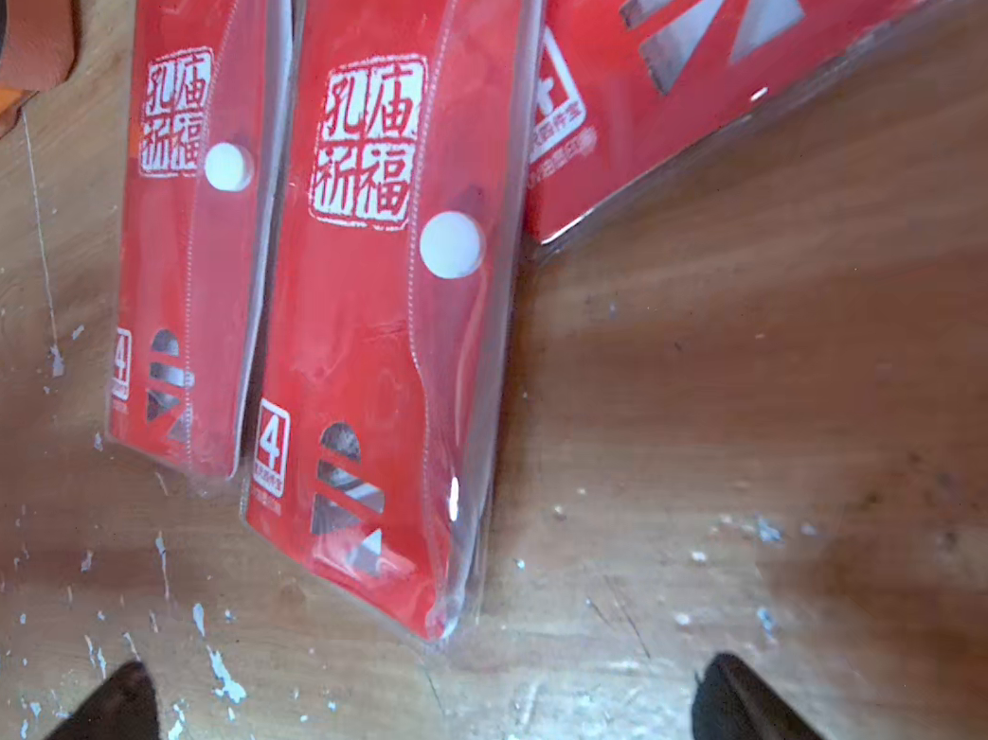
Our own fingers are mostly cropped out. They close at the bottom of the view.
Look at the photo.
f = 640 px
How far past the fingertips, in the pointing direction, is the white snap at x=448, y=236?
0.067 metres

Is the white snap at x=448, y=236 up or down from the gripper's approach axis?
up

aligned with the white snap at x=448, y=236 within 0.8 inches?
no

